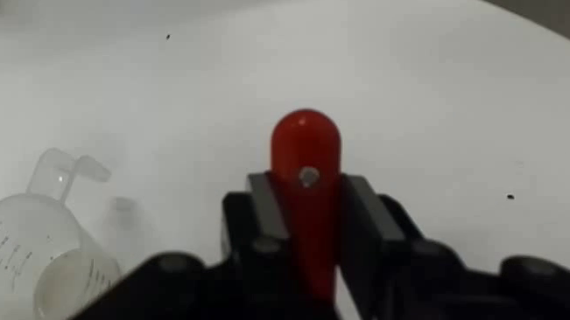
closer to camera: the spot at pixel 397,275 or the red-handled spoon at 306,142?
spot at pixel 397,275
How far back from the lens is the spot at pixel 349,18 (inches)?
19
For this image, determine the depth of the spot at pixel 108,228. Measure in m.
0.45
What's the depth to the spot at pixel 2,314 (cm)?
35
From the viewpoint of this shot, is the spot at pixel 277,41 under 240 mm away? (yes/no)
no
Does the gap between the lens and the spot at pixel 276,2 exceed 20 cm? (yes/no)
yes
